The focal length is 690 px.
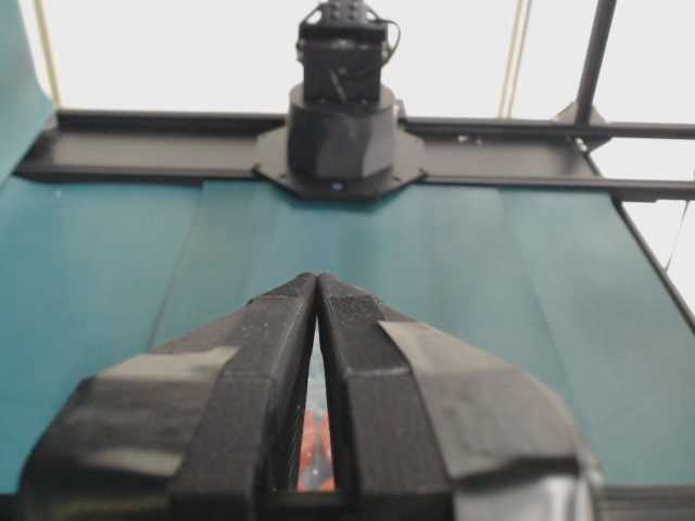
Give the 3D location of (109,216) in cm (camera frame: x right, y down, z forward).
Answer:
(-22.7, -4.0, 69.4)

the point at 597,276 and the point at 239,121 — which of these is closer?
the point at 597,276

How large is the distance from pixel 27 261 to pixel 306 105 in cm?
30.2

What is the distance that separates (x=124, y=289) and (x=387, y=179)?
0.291 metres

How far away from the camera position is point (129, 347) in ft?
1.732

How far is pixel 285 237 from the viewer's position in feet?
2.163

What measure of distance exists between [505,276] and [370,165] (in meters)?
0.192

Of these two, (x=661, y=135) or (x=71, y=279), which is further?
(x=661, y=135)

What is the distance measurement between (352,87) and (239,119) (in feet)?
0.729

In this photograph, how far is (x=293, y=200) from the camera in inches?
28.49

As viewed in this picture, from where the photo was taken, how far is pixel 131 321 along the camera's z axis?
1.821ft

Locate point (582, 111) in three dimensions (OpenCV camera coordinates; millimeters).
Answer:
(322, -188, 897)

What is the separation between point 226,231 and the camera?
0.662 m

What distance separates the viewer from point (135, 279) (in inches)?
23.82

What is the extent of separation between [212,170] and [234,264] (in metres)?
0.170

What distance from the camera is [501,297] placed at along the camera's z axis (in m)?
0.583

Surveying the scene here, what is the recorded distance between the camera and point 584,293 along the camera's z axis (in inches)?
23.65

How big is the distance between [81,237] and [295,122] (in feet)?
0.785

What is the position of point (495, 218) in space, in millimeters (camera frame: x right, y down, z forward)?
(163, -38, 701)

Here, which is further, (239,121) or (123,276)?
(239,121)

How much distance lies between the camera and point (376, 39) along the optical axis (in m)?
0.654
